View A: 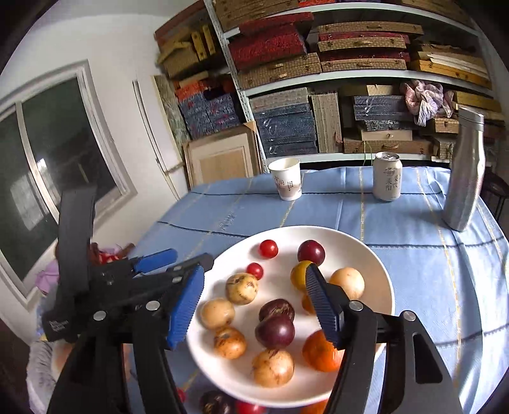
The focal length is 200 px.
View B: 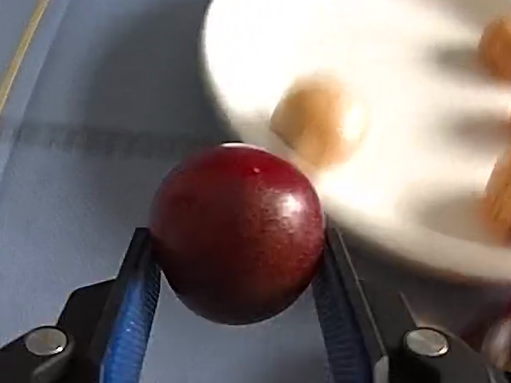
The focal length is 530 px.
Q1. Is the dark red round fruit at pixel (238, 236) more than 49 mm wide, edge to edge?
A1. no

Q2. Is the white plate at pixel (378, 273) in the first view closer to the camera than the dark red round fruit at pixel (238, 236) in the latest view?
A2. no

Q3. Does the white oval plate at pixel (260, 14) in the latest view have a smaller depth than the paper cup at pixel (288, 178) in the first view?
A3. yes

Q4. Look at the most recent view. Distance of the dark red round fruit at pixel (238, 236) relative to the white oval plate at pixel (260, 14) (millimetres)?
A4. 207

